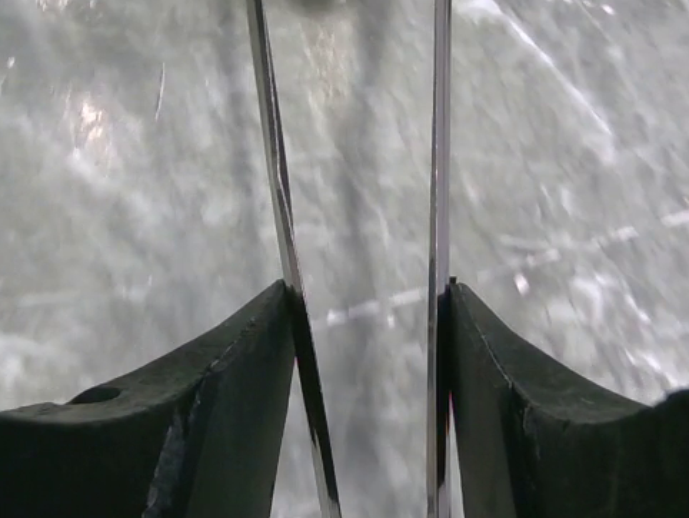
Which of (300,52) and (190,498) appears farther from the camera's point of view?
(300,52)

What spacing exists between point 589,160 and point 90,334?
8.66 inches

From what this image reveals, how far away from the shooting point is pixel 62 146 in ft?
0.701

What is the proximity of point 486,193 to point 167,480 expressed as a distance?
19.5cm

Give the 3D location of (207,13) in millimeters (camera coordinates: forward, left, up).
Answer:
(214, 52, 94)

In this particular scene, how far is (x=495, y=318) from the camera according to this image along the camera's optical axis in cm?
11.5

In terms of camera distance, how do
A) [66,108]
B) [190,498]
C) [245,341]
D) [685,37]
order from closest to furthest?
1. [190,498]
2. [245,341]
3. [66,108]
4. [685,37]

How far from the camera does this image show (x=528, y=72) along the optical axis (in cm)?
23.3

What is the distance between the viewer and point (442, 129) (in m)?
0.232

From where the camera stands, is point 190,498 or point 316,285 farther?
point 316,285

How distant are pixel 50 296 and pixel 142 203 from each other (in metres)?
0.048

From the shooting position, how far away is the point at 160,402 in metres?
0.076

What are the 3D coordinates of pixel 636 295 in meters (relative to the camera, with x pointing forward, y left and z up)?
(0.255, -0.138, -0.017)

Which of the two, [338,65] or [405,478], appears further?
[405,478]

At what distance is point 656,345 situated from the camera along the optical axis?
0.260 m

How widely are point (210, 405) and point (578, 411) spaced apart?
0.051 m

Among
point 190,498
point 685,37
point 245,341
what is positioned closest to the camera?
point 190,498

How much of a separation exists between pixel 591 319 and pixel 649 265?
39mm

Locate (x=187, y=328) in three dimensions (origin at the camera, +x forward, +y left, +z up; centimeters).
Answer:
(22.9, 6.1, -2.7)

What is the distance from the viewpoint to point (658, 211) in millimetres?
251

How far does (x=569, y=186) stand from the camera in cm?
24.3

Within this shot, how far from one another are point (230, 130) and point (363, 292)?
0.084 meters

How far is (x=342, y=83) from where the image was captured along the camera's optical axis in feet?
0.734
